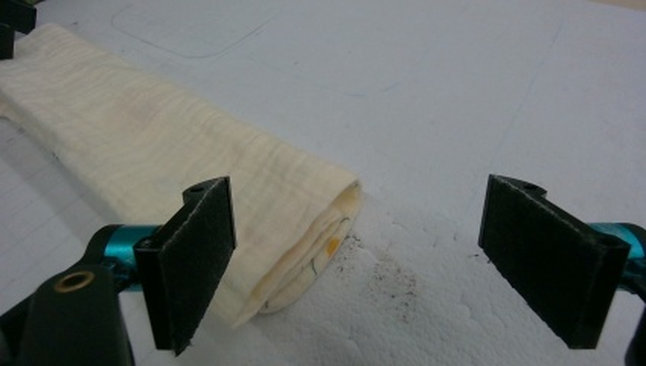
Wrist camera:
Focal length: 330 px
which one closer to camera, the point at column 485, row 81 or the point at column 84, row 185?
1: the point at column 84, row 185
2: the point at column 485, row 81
1
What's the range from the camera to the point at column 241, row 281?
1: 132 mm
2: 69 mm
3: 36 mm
1
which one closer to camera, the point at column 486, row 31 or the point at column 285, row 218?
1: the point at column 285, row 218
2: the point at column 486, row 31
1
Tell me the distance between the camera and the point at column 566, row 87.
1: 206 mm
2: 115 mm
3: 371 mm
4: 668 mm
1
